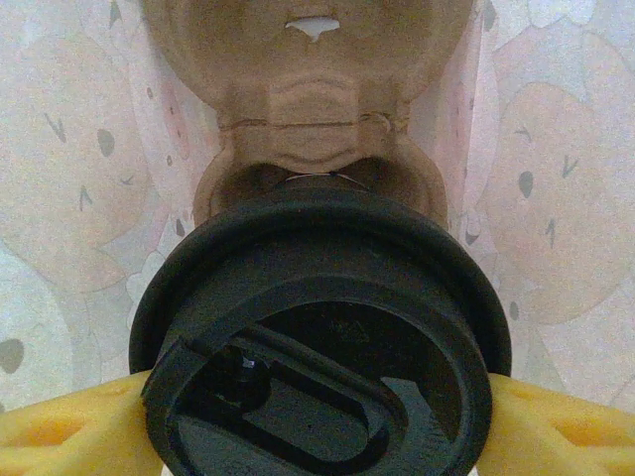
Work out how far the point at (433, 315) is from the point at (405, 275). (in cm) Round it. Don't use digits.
one centimetre
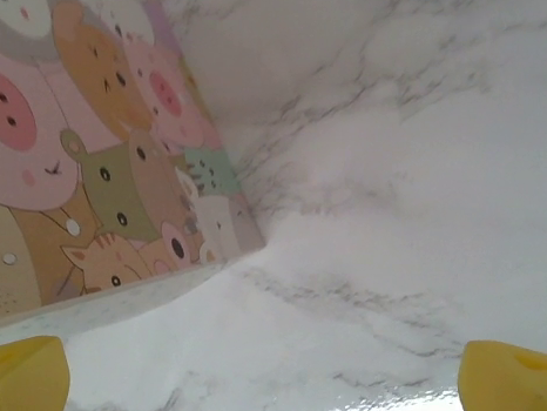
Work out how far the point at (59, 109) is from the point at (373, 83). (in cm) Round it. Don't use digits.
sixteen centimetres
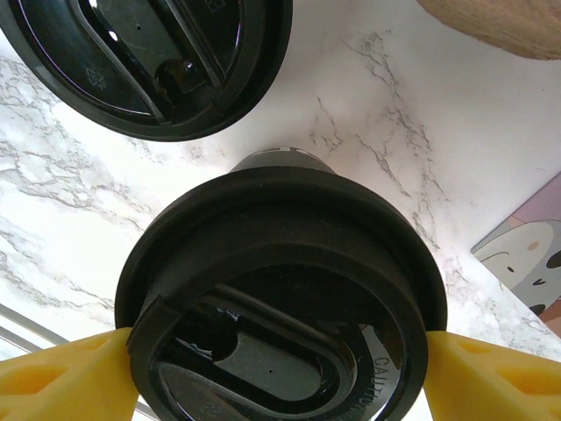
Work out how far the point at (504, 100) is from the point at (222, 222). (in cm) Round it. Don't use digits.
seventeen centimetres
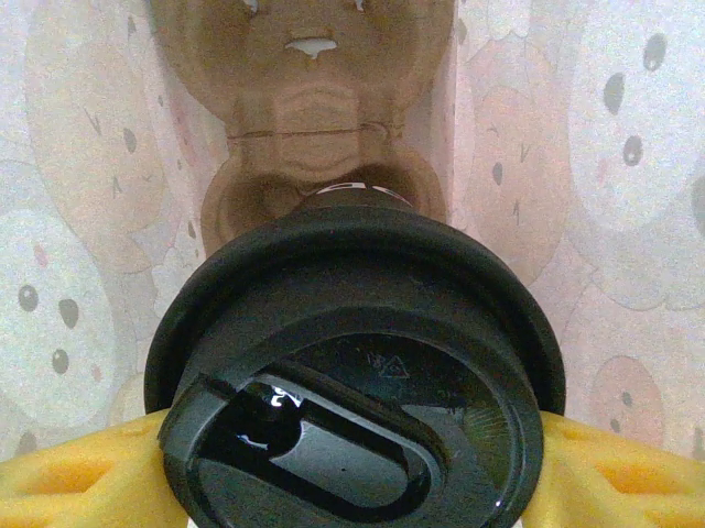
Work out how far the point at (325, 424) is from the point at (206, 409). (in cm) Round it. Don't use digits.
two centimetres
